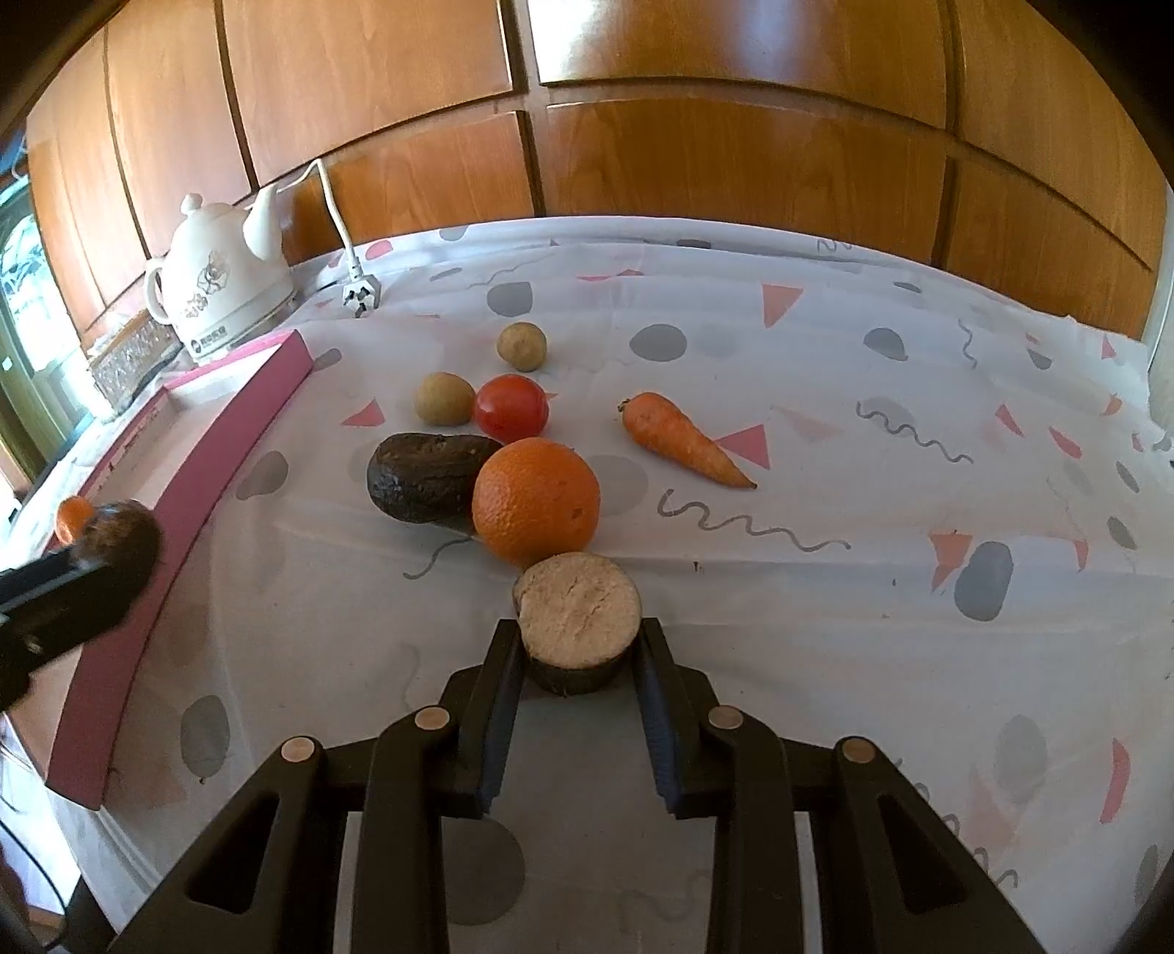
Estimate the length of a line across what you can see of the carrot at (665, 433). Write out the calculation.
True size ≈ 4.9 cm
Opposite edges: (628, 398), (721, 485)
Apparent size = sqrt((721 - 628)^2 + (485 - 398)^2) = 127 px
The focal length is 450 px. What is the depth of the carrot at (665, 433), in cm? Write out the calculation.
Distance = focal length * true size / apparent size = 450 * 4.9 / 127 = 17.4 cm
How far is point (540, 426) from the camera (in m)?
0.179
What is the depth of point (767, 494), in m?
0.155
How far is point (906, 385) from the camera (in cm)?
18.9
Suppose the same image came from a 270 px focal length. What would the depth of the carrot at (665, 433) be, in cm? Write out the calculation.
Distance = focal length * true size / apparent size = 270 * 4.9 / 127 = 10.4 cm
